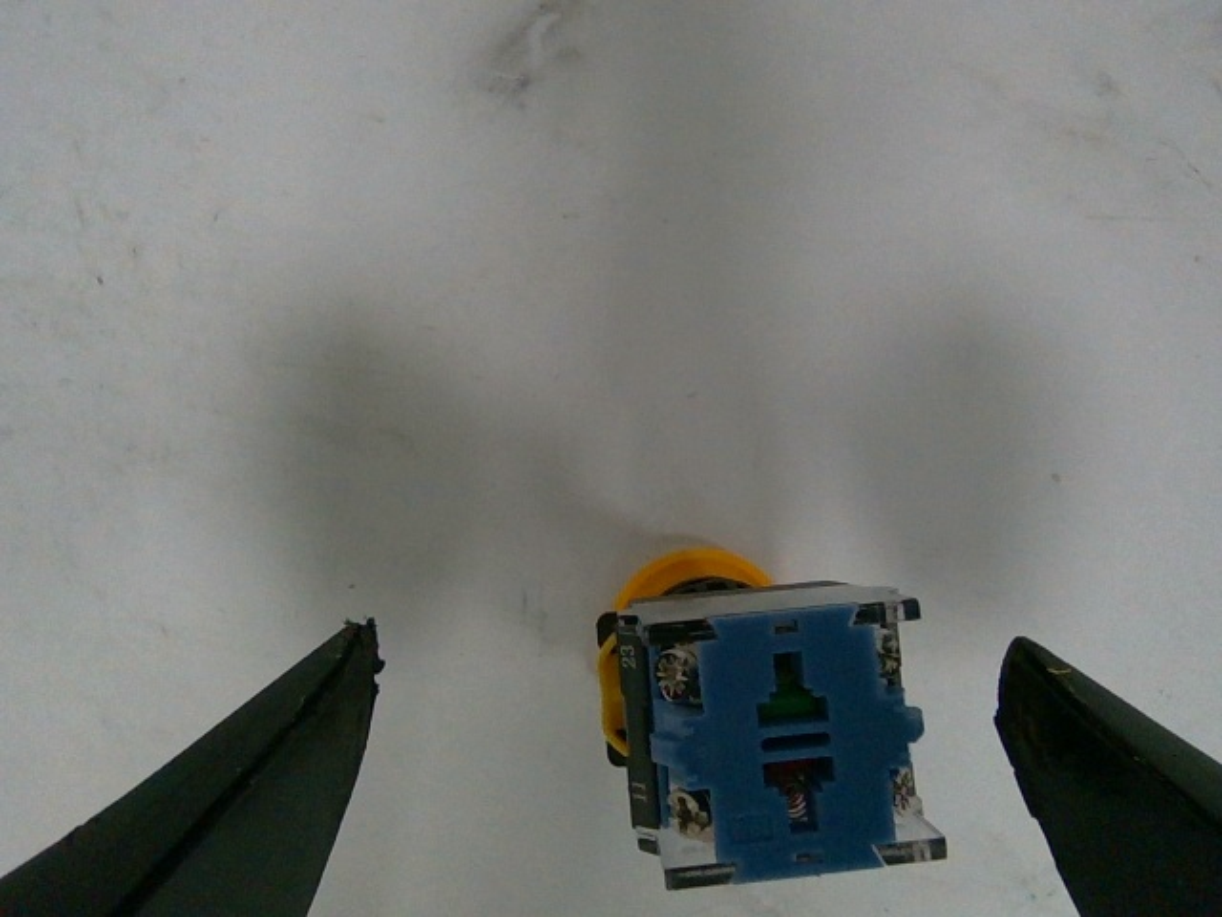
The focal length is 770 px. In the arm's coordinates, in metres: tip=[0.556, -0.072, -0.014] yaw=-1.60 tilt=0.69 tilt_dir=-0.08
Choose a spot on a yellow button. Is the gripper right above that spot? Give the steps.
Yellow button: pixel (783, 734)
Going straight down, the gripper lands at: (678, 630)
Gap right in the picture: about 0.009 m
Gap up in the picture: about -0.011 m
Picture right, in the arm's axes = (cos(yaw), sin(yaw)) = (cos(-1.60), sin(-1.60)) = (-0.029, -1.000)
Picture up, in the arm's axes = (-sin(yaw), cos(yaw)) = (1.000, -0.029)
Move = gap right * picture right + gap up * picture up = 0.009 * (-0.029, -1.000) + (-0.011) * (1.000, -0.029) = (-0.011, -0.009) m
Goal = tip + move = (0.556, -0.072) + (-0.011, -0.009) = (0.545, -0.081) m
Distance to move = sqrt((-0.011)^2 + (-0.009)^2) = 0.014 m
Lined up (within 0.02 m)? 0.014 < 0.02, so yes
